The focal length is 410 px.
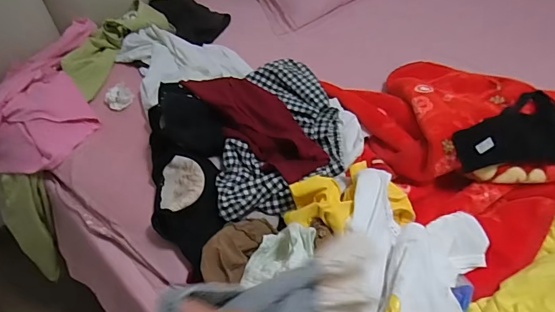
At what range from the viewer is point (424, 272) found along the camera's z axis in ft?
2.136

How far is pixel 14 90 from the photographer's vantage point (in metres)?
0.939

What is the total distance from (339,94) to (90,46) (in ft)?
2.048

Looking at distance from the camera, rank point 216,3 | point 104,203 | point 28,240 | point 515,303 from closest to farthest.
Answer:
point 515,303
point 104,203
point 28,240
point 216,3

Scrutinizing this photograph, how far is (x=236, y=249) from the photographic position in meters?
0.687

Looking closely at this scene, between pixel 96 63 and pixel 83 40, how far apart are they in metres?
0.106

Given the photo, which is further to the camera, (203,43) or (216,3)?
(216,3)

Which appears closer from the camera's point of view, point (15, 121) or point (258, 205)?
point (258, 205)

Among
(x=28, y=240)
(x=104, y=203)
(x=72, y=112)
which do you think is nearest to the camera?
(x=104, y=203)

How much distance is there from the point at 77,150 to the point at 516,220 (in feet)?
2.972

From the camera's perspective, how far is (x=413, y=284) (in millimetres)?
639

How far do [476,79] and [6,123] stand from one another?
1.078m

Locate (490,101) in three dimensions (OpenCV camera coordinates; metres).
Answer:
(0.453, -0.115, 0.904)

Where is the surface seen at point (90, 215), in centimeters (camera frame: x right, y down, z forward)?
(-38.4, 12.1, 82.9)

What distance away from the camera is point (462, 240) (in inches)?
29.25

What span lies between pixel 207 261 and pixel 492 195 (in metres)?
0.569

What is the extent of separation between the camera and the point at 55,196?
0.883 m

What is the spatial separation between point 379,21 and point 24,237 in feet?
3.908

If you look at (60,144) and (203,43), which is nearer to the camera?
(60,144)

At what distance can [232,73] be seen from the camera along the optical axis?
1.007m

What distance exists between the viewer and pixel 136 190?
832mm

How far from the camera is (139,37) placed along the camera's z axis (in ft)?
3.405

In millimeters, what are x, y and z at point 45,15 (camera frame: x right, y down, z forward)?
(-605, -367, 1058)
